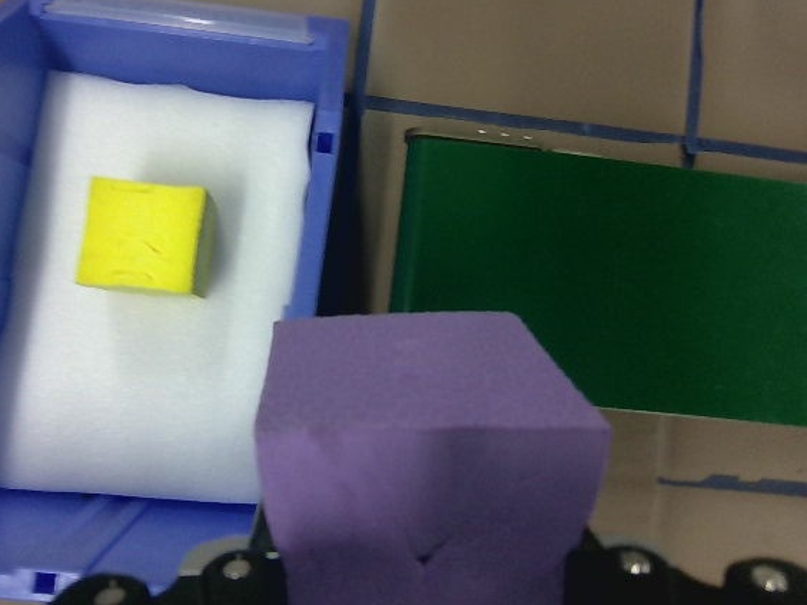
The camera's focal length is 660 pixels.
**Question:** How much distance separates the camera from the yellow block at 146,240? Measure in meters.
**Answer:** around 0.342 m

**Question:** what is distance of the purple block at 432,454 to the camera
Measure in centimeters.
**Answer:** around 10.8 cm

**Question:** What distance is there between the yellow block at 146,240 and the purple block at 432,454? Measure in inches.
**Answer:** around 10.5 in

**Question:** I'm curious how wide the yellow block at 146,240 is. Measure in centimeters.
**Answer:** around 6.4 cm

